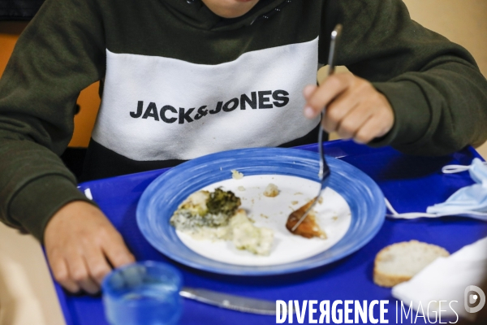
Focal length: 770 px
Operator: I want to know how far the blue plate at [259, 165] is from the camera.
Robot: 84.3 cm.
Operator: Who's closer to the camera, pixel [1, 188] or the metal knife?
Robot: The metal knife.
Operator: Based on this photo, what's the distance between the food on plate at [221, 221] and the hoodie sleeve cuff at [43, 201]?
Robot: 17.0 cm.
